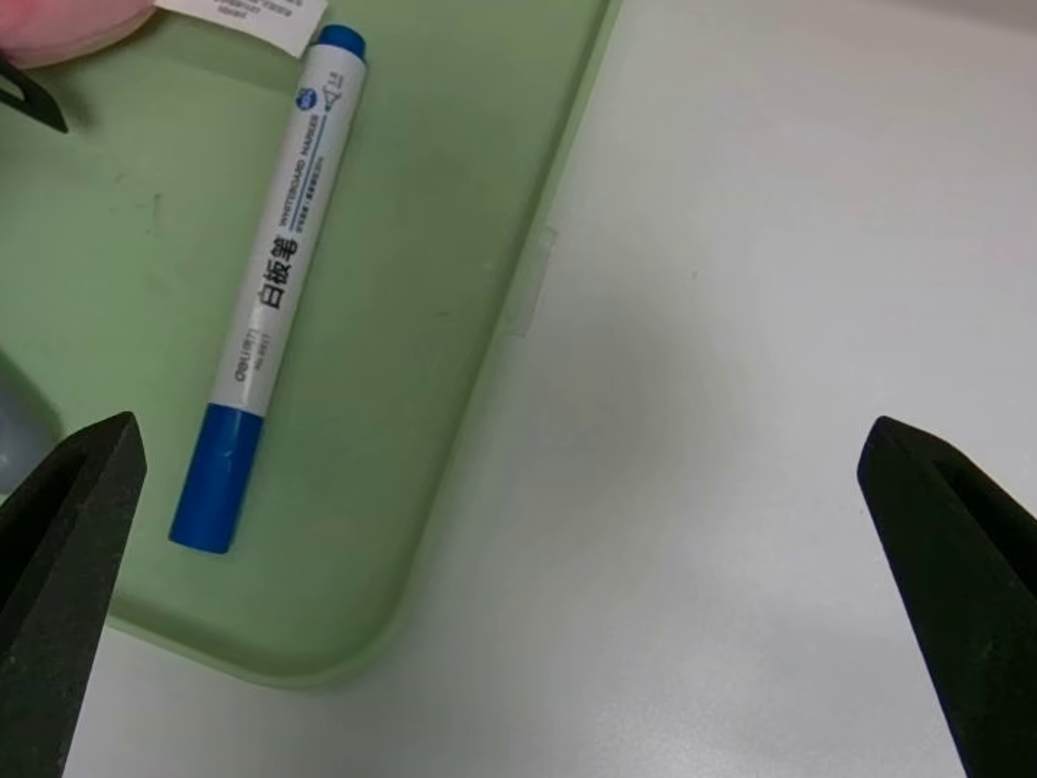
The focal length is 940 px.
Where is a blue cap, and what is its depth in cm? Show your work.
Location: (208, 514)
Edges: (197, 549), (237, 409)
Size in the image = √((237 − 197)² + (549 − 409)²) = 146 px
Physical size ≈ 3.8 cm
Distance from the camera = focal length × physical size / size in the image = 940 × 3.8 / 146 = 24.5 cm
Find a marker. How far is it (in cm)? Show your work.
Location: (335, 55)
Edges: (198, 548), (345, 27)
Size in the image = √((345 − 198)² + (548 − 27)²) = 541 px
Physical size ≈ 14.4 cm
Distance from the camera = focal length × physical size / size in the image = 940 × 14.4 / 541 = 25.0 cm
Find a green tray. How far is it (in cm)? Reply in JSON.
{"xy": [80, 228], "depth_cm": 27.1}
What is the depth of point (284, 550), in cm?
25.6
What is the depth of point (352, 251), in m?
0.260
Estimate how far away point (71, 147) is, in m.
0.274
